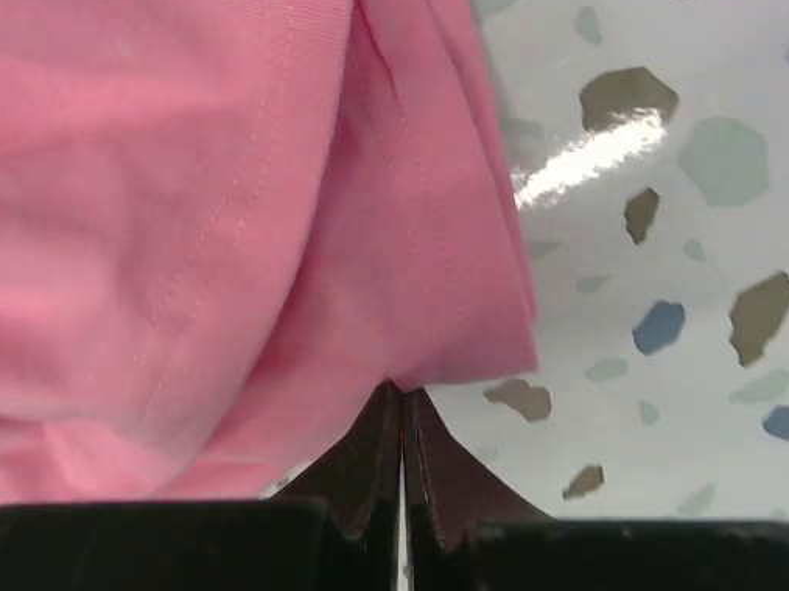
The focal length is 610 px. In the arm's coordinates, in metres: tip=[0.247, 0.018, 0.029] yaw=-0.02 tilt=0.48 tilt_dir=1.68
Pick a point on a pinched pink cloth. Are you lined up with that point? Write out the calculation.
Pinched pink cloth: at (206, 199)
Going straight down, the gripper lands at: (406, 368)
Error right in the image ≈ -0.045 m
Error up in the image ≈ 0.047 m
Image right, in the arm's axes = (cos(yaw), sin(yaw)) = (cos(-0.02), sin(-0.02)) = (1.000, -0.020)
Image up, in the arm's axes = (-sin(yaw), cos(yaw)) = (0.020, 1.000)
Move = error right × image right + error up × image up = -0.045 × (1.000, -0.020) + 0.047 × (0.020, 1.000) = (-0.044, 0.048) m
Goal = tip + move = (0.247, 0.018) + (-0.044, 0.048) = (0.203, 0.066) m
Distance to move = √((-0.044)² + 0.048²) = 0.065 m
Lined up (within 0.02 m)? 0.065 ≥ 0.02, so no
